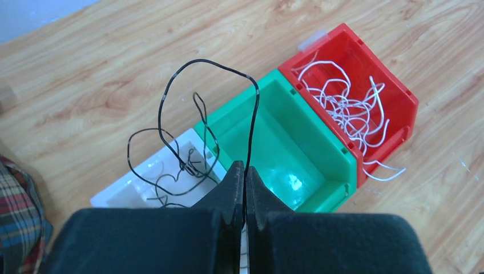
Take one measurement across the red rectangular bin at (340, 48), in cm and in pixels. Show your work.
True span ≈ 18.2 cm
Opposite edges: (318, 40), (393, 151)
Span in the image = sqrt((393 - 318)^2 + (151 - 40)^2) = 134 px
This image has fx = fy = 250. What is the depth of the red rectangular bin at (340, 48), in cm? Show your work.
Distance from the camera = focal length * true span / span in the image = 250 * 18.2 / 134 = 34.0 cm
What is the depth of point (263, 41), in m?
0.388
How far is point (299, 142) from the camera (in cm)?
33.7
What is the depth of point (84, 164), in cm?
31.1
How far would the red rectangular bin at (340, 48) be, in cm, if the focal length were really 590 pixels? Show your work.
Distance from the camera = focal length * true span / span in the image = 590 * 18.2 / 134 = 80.1 cm
